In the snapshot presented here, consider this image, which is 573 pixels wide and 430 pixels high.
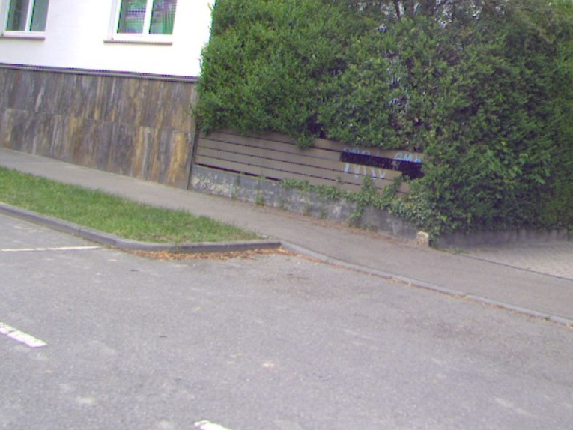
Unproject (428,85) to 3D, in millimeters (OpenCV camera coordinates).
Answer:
(2152, -1905, 10986)

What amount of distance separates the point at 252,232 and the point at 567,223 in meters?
7.24

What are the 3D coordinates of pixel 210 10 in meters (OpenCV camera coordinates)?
(-1.44, -3.79, 14.36)

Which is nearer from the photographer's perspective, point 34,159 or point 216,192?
point 216,192

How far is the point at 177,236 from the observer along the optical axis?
9.38m

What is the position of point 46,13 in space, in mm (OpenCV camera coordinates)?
(-5653, -4699, 18621)

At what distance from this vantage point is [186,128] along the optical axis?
1467cm

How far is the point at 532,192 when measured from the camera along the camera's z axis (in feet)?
41.8

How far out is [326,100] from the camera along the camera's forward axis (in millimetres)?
12129

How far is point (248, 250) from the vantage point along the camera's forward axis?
9.59m

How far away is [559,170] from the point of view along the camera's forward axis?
1338 cm

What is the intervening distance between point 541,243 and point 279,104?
549 centimetres

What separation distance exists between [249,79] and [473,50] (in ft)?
13.4

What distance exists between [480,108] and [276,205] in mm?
3906

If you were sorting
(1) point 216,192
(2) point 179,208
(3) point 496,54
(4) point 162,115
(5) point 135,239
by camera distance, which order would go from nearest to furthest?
(5) point 135,239, (3) point 496,54, (2) point 179,208, (1) point 216,192, (4) point 162,115

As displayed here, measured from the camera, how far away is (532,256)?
37.5 feet

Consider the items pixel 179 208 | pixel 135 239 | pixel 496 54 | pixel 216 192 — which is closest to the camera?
pixel 135 239

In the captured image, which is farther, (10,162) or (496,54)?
(10,162)

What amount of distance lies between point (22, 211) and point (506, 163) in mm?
7121

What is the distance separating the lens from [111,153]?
16273mm

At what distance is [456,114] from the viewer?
10941mm

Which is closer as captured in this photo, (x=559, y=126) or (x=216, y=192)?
(x=559, y=126)

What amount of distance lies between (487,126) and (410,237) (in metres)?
2.10
